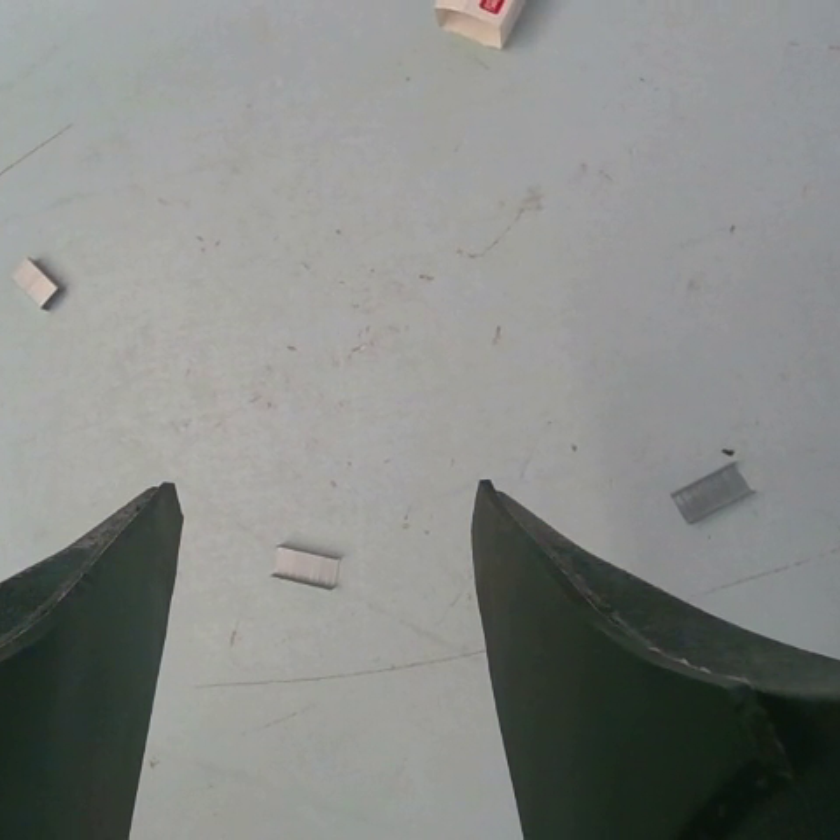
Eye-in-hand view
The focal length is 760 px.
Prompt: gripper has to go right for the small white box at (487, 34)?
Response: yes

Prompt: what's the forward distance to the small white box at (487, 34) from the fingertips along the approach axis
Response: 9.2 in

